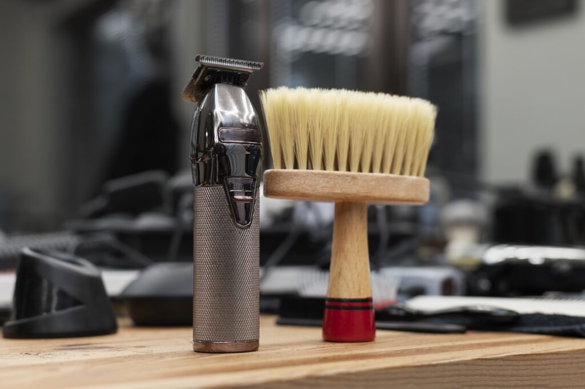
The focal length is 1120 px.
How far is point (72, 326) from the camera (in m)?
0.711
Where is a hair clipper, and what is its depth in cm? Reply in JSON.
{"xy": [224, 207], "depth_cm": 63.2}
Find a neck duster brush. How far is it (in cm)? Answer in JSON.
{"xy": [348, 178], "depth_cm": 67.0}
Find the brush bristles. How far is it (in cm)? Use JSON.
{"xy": [348, 131], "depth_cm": 67.2}
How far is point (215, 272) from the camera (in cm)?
62.7
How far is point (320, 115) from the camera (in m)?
0.671
